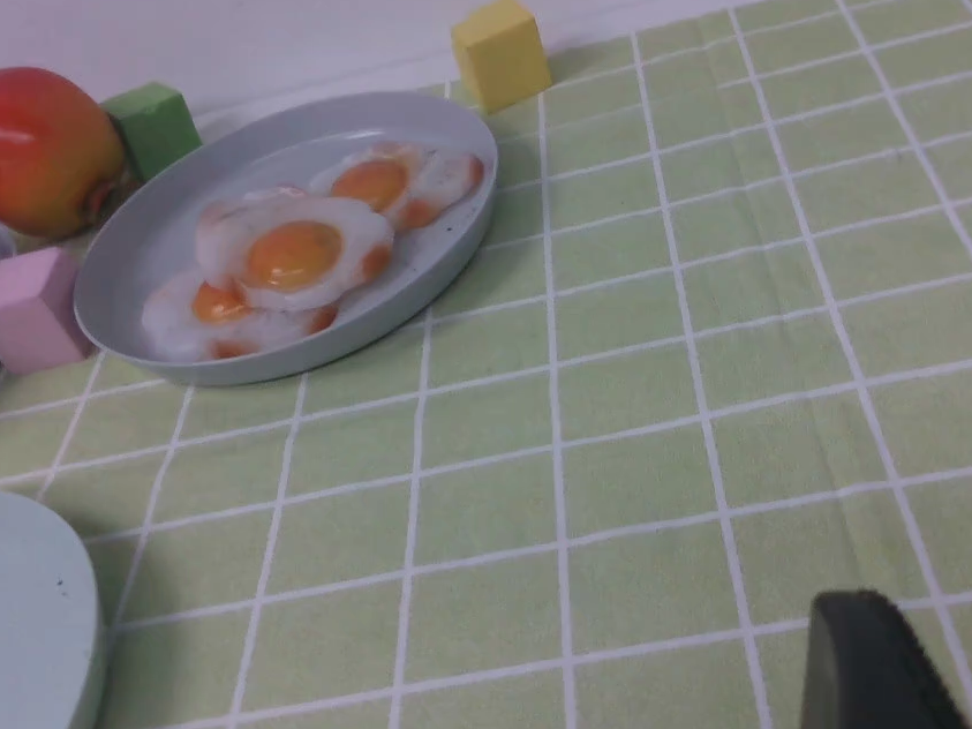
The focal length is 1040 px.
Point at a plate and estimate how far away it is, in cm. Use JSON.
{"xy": [301, 140], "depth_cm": 51.3}
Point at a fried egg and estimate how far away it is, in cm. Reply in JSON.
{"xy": [409, 180], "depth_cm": 46.1}
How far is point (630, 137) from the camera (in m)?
0.456
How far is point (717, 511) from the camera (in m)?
0.301
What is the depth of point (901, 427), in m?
0.306
